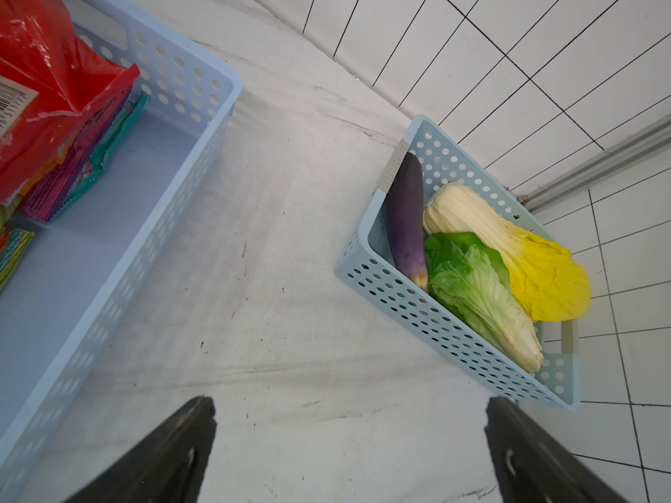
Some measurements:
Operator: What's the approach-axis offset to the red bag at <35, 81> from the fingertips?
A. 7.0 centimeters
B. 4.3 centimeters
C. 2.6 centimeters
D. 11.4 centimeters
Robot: D.
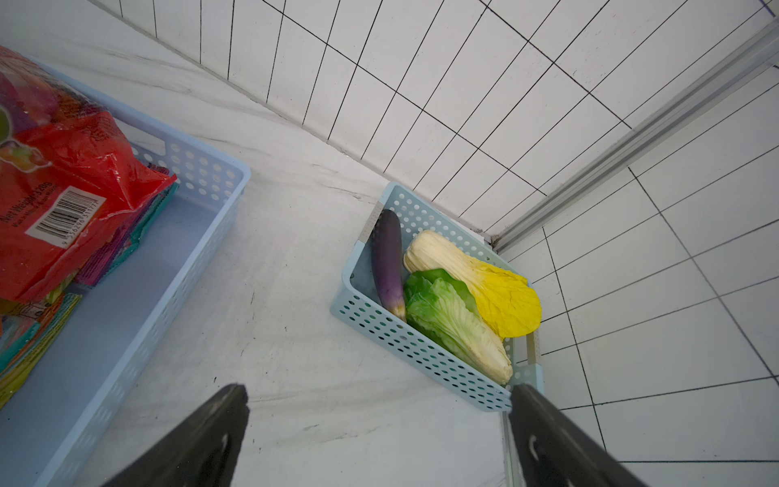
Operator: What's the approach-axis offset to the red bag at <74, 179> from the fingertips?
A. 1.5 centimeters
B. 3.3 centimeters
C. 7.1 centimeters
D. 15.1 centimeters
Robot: D.
